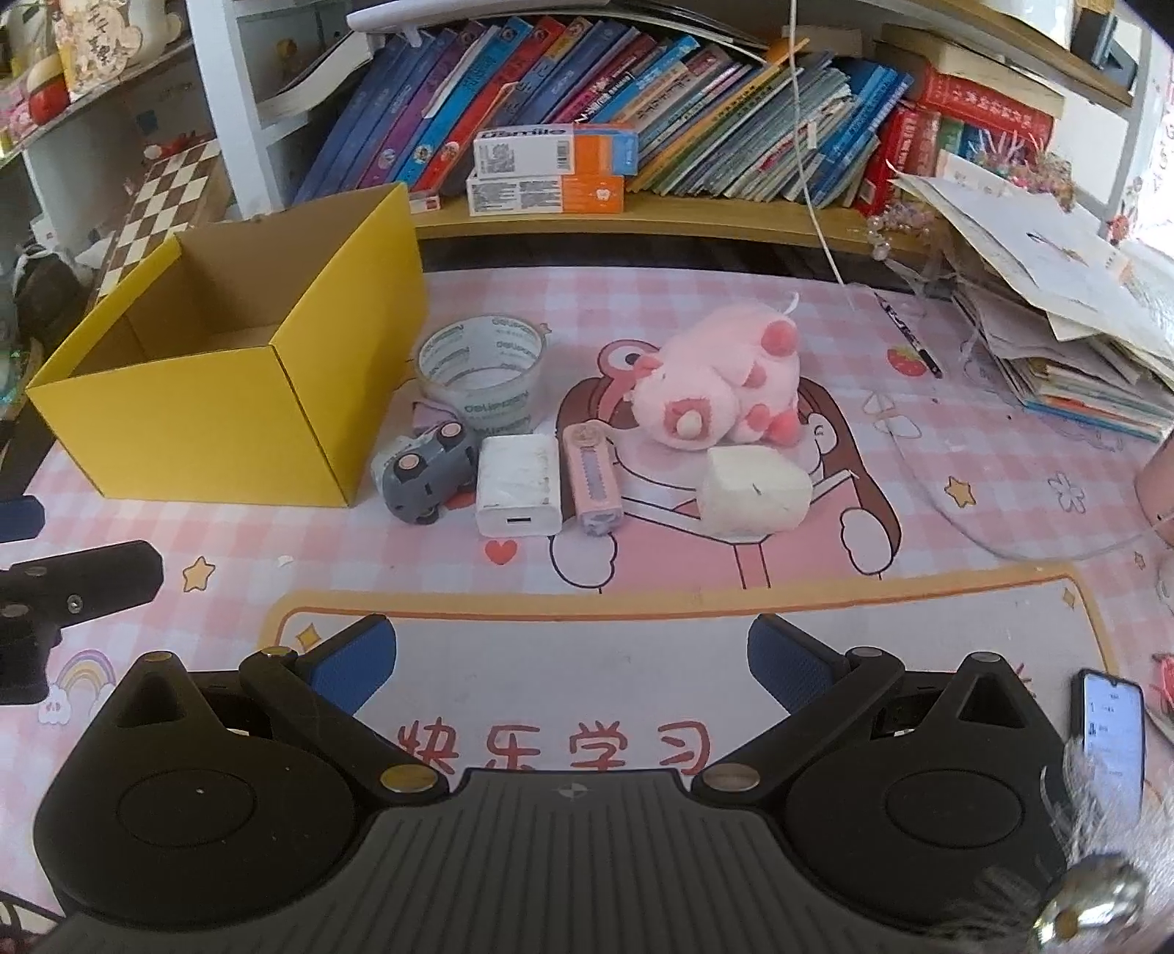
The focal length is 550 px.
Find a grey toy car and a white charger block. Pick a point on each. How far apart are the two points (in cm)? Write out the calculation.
Grey toy car: pixel (434, 468), depth ≈ 27.8 cm
White charger block: pixel (519, 492), depth ≈ 27.4 cm
Gap in the image plane ≈ 4.7 cm
Depth gap = 27.8 - 27.4 = 0.4 cm
Total distance = √(gap in the image plane² + depth gap²) = √(4.7² + 0.4²) = 4.7 cm
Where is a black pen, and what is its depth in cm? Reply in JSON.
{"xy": [886, 306], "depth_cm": 43.1}
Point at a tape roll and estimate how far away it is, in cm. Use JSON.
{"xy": [478, 365], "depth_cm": 37.5}
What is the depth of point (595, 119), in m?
0.435
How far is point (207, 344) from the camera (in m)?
0.431
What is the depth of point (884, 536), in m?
0.280
